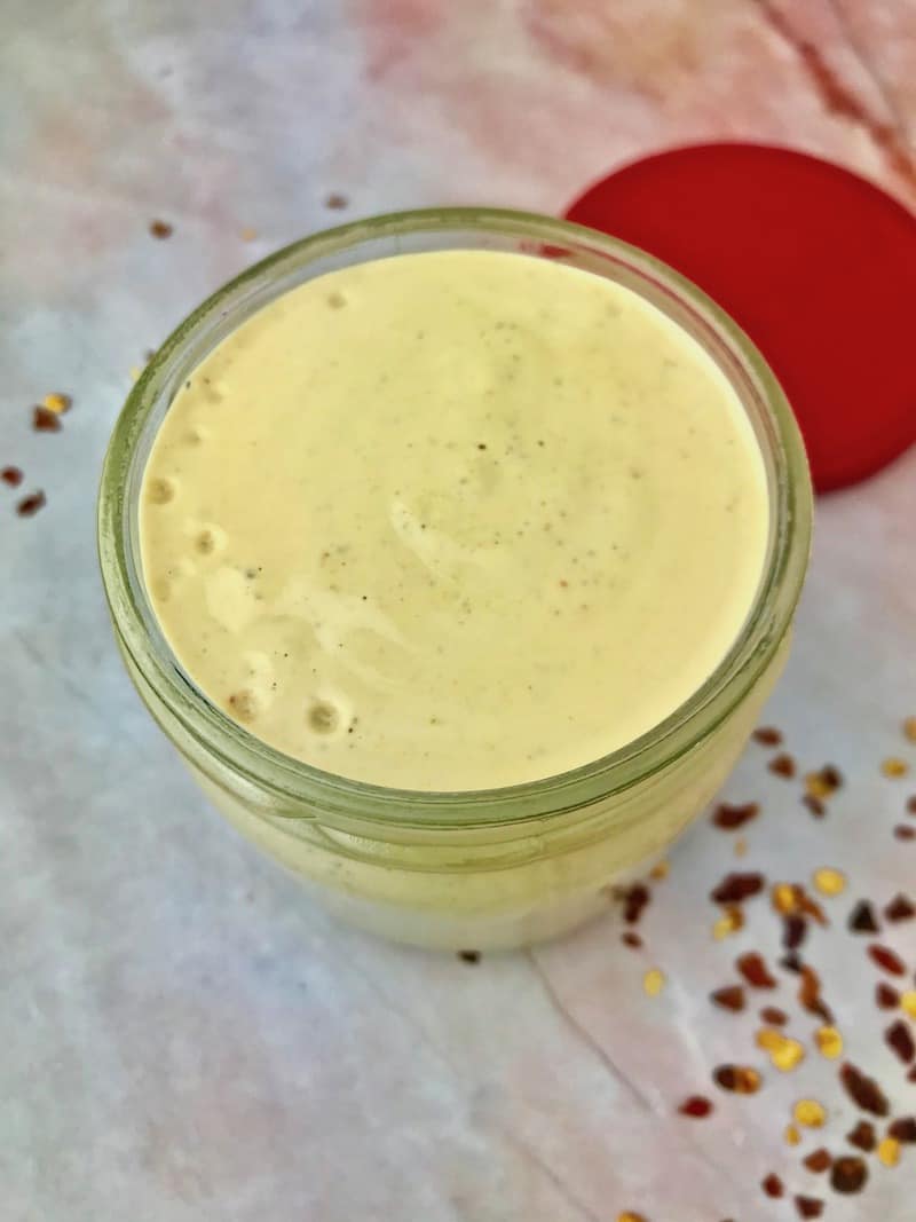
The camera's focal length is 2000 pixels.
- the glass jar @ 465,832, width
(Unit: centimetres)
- About 7.5cm across.
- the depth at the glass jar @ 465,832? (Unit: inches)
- Approximately 7.5in.
